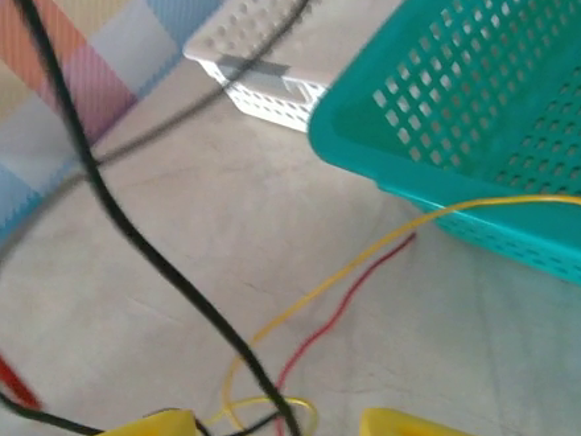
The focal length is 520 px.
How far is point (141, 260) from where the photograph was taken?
16.96 inches

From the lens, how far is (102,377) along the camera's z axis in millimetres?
369

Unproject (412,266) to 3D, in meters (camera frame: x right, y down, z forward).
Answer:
(0.072, 0.029, 0.308)

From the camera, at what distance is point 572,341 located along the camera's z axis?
0.801ft

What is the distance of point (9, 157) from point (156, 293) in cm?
33.4

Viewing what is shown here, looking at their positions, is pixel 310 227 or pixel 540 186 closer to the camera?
pixel 540 186

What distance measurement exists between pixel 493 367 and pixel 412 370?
3.9cm

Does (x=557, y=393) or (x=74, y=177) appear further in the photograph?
(x=74, y=177)

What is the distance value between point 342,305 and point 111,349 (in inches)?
7.31

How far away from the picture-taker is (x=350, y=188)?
37.1 centimetres

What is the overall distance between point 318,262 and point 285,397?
3.64 inches

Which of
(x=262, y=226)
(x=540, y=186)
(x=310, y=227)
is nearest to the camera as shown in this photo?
(x=540, y=186)

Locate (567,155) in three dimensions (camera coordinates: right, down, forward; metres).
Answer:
(0.157, -0.035, 0.302)

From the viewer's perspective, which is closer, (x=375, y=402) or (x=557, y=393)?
(x=557, y=393)

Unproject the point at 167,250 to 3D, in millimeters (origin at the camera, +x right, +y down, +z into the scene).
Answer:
(-102, 27, 423)

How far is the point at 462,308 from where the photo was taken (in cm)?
27.8

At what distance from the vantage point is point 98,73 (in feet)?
2.081

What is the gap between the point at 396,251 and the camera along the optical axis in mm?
319

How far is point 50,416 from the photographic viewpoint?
367 mm

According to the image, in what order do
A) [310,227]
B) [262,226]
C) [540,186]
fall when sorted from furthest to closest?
[262,226]
[310,227]
[540,186]

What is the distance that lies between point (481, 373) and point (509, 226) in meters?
0.109

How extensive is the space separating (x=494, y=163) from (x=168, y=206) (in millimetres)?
272

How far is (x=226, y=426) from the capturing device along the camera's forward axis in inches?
11.75
